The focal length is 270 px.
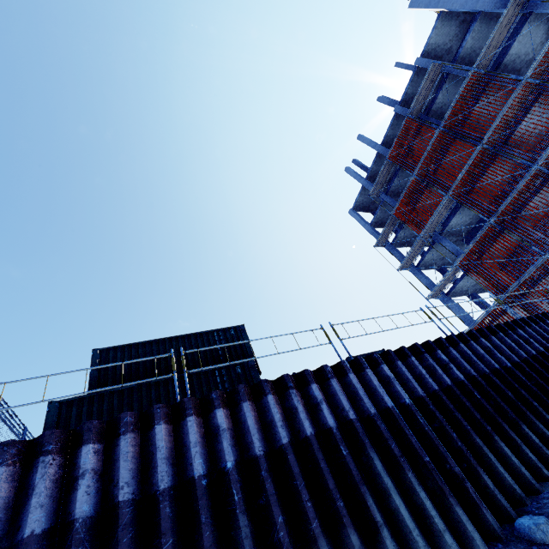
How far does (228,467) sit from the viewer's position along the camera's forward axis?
4.32 m

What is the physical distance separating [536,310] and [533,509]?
20.0 metres

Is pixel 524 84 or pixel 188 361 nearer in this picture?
pixel 188 361

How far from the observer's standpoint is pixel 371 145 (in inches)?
1260

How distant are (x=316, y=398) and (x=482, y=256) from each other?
2108 centimetres

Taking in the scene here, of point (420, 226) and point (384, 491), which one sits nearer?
point (384, 491)

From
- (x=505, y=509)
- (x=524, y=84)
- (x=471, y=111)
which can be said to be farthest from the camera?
(x=471, y=111)

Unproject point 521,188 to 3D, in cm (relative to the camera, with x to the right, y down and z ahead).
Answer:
(1661, -579, 1842)

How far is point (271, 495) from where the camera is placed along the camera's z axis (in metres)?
4.19

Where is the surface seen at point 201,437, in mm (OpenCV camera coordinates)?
(-1238, 2743, 4633)

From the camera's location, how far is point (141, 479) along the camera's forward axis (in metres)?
4.09

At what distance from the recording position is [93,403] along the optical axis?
795 cm

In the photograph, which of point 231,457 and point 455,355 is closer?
point 231,457

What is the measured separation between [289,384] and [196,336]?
734 cm

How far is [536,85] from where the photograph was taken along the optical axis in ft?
59.4

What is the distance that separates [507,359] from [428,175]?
74.5 feet

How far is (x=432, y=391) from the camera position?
6445 mm

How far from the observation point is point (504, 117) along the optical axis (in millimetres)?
19094

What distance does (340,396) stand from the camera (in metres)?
5.71

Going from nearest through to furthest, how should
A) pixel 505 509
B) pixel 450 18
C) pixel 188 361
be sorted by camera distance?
pixel 505 509 < pixel 188 361 < pixel 450 18

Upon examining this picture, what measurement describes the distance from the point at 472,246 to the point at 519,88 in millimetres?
10448

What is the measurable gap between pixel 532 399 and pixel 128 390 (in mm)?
11076

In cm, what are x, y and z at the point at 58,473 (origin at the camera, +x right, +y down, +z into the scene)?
(-307, 282, 390)
